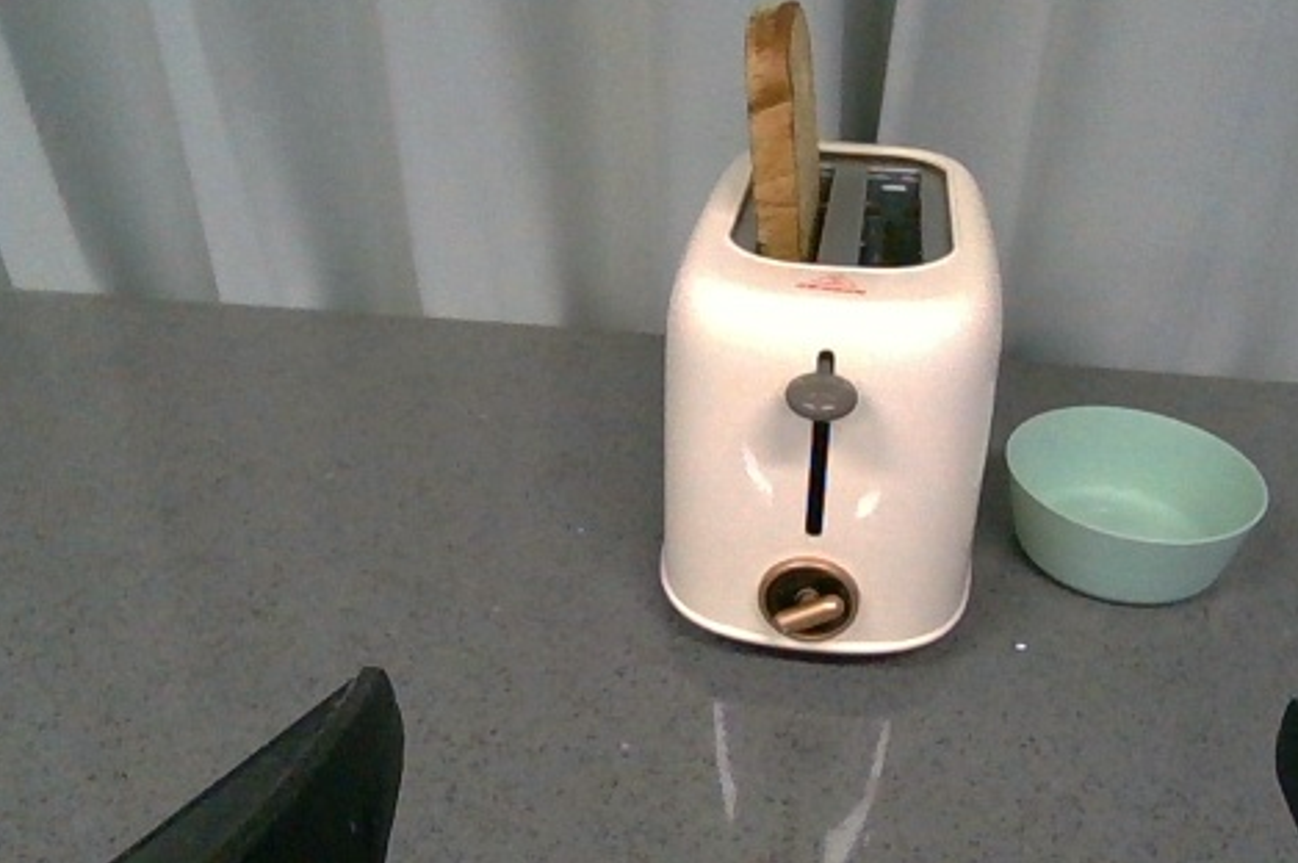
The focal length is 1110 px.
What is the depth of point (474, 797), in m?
0.40
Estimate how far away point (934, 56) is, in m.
0.62
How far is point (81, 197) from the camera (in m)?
0.75
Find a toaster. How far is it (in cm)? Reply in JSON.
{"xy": [828, 383], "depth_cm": 37.0}
